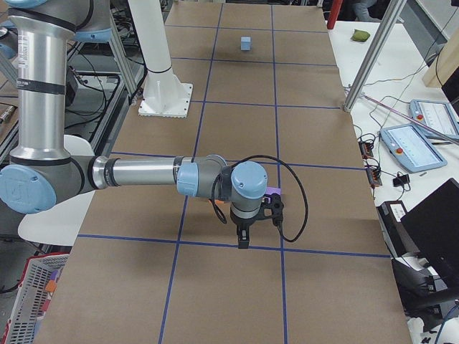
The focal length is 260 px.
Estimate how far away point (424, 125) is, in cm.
147.2
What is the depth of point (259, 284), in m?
0.93
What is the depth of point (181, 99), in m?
1.46
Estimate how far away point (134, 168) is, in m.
0.71
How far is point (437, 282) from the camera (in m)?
0.97
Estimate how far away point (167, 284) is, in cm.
93.6
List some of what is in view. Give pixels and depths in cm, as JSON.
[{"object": "red cylinder", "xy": [334, 11], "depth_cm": 202.6}, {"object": "green bean bag", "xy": [359, 35], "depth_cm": 201.8}, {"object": "aluminium frame post", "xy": [391, 13], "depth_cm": 101.8}, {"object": "black monitor", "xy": [426, 282], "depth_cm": 98.7}, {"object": "white plastic basket", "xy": [31, 294], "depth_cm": 156.6}]
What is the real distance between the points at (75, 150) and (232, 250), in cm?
104.2
